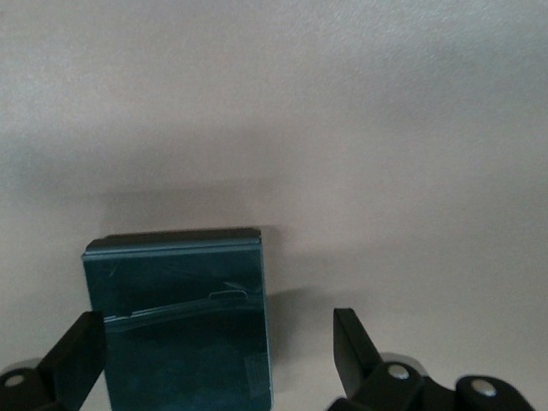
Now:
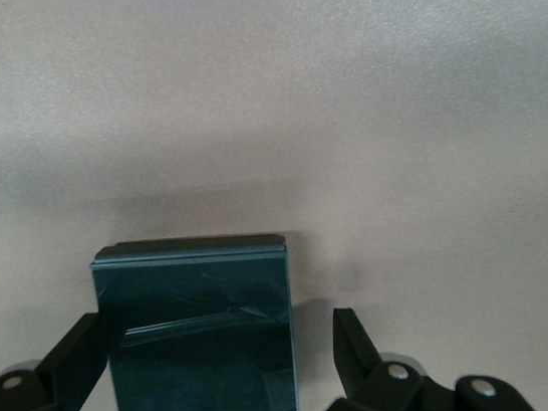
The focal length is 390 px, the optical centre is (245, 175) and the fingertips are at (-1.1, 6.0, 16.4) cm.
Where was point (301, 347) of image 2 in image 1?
[275, 330]
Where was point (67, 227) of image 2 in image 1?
[60, 220]
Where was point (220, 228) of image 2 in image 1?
[201, 222]
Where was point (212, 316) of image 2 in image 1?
[194, 302]
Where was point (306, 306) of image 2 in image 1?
[280, 294]
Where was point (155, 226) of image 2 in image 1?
[141, 220]
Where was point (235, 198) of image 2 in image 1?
[215, 195]
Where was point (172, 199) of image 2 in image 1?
[157, 195]
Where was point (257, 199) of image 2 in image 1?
[236, 196]
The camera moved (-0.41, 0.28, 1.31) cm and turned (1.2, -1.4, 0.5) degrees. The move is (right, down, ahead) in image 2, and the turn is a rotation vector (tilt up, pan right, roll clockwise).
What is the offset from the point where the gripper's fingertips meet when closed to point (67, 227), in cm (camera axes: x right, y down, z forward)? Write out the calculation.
Same point in image 1: (60, 220)
Lens distortion: small
Corrected for the turn = (60, 220) rotated by (-1.2, 1.4, -0.5) degrees = (71, 229)
Disparity in x = 71 − 67 = 4 px, too small to triangulate
Estimated depth ≈ 15.1 cm
Right of the camera = (x − centre x) × depth ÷ focal length = (67 − 245) × 15.1 ÷ 390 = -6.9 cm
Down from the camera = (y − centre y) × depth ÷ focal length = (227 − 175) × 15.1 ÷ 390 = 2.0 cm
Offset = (right, down, depth) − fingertips = (-6.9, 2.0, 15.1) − (-1.1, 6.0, 16.4) = (-5.8, -4.0, -1.3) cm
Would the fingertips close on that exact spot? no
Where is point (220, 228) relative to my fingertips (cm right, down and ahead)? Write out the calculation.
Same point in image 1: (201, 222)
Lens distortion: small
Corrected for the turn = (201, 222) rotated by (-1.2, 1.4, -0.5) degrees = (211, 231)
Disparity in x = 211 − 220 = -9 px, too small to triangulate
Estimated depth ≈ 14.8 cm
Right of the camera = (x − centre x) × depth ÷ focal length = (220 − 245) × 14.8 ÷ 390 = -0.9 cm
Down from the camera = (y − centre y) × depth ÷ focal length = (228 − 175) × 14.8 ÷ 390 = 2.0 cm
Offset = (right, down, depth) − fingertips = (-0.9, 2.0, 14.8) − (-1.1, 6.0, 16.4) = (0.2, -4.0, -1.6) cm
Would the fingertips close on that exact spot? no
